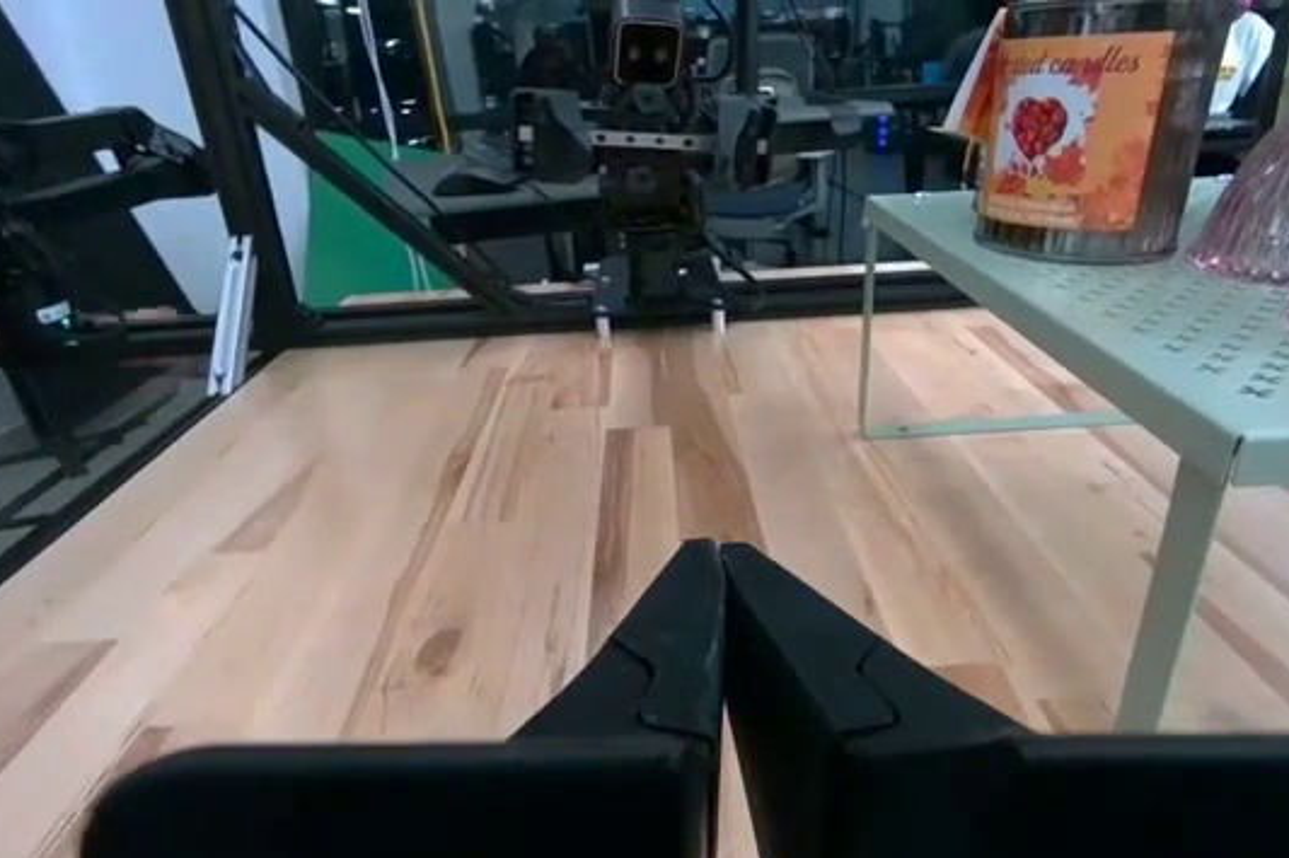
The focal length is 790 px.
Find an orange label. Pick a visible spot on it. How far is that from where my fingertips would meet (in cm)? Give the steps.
Where the fingertips would meet: pixel (733, 570), depth ≈ 10.9 cm
Orange label: pixel (1079, 105), depth ≈ 27.1 cm
Forward = object depth − fingertip depth = 27.1 − 10.9 = 16.2 cm
Right of the fingertips ≈ 13.7 cm
Down from the fingertips ≈ -13.4 cm
Straight-line distance = √(forward² + right² + down²) = √(16.2² + 13.7² + (-13.4)²) = 25.1 cm
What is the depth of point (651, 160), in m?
0.544
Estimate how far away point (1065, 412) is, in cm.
52.4
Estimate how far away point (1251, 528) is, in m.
0.392
